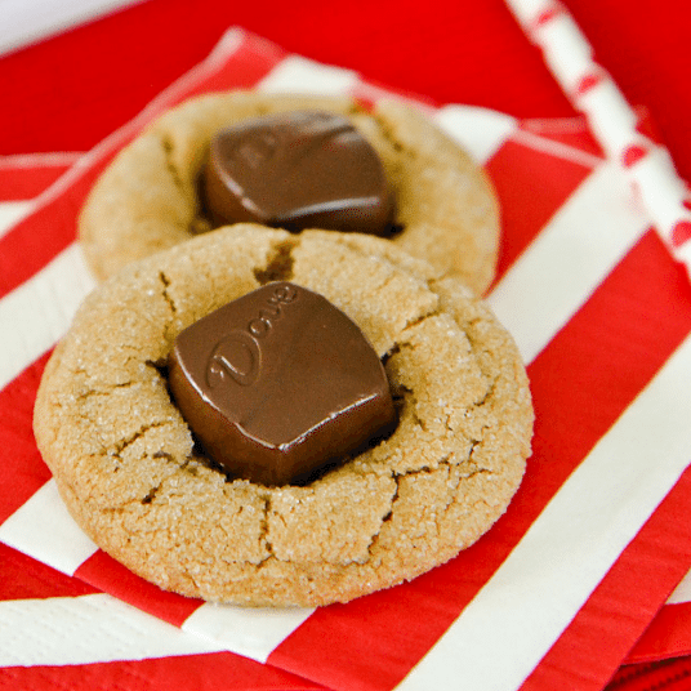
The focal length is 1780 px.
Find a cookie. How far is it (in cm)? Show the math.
Pixel: (321, 515)
Edge pixels: (35, 429), (530, 426)
Size in the image = sqrt((530 - 35)^2 + (429 - 426)^2) = 495 px
Physical size: about 6.4 cm
Distance = focal length * physical size / size in the image = 1780 * 6.4 / 495 = 23.0 cm
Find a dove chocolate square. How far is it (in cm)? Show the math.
Pixel: (280, 386)
Edge pixels: (172, 360), (396, 417)
Size in the image = sqrt((396 - 172)^2 + (417 - 360)^2) = 231 px
Physical size: about 2.9 cm
Distance = focal length * physical size / size in the image = 1780 * 2.9 / 231 = 22.3 cm
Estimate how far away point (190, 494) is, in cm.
22.3
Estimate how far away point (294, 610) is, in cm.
22.1
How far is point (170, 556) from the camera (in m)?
0.219
